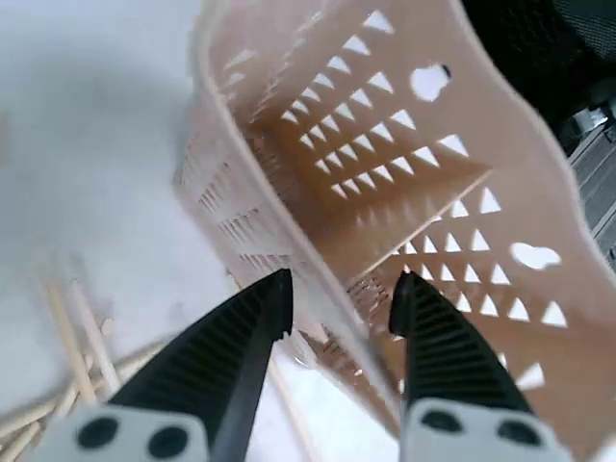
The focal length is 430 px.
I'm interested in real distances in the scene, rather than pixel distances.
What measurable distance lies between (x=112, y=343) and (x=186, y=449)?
0.174 m

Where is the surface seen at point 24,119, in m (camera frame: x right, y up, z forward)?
(-0.148, 0.057, 0.220)

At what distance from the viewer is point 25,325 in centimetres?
20.8

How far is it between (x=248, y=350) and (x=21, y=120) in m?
0.198

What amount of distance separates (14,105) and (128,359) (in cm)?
14.1

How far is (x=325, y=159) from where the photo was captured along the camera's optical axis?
0.262 m

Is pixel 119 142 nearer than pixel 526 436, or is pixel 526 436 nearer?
pixel 526 436

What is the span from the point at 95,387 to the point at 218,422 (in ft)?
0.558

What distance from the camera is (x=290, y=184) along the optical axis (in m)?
0.275

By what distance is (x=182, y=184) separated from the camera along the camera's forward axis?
0.238m

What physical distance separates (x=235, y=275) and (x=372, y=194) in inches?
3.55

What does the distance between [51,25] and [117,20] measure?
0.034m

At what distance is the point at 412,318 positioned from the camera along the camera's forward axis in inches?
4.31

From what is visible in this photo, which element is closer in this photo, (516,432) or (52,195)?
(516,432)

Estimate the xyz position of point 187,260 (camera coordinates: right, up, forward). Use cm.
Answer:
(-7.2, -1.6, 24.1)

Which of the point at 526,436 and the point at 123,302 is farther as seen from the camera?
the point at 123,302

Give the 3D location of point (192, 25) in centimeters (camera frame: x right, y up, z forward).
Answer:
(-7.5, 12.3, 26.1)

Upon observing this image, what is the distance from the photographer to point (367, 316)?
0.277m

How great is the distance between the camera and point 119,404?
0.268 ft

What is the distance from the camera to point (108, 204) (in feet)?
0.754

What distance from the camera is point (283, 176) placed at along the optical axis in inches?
10.74
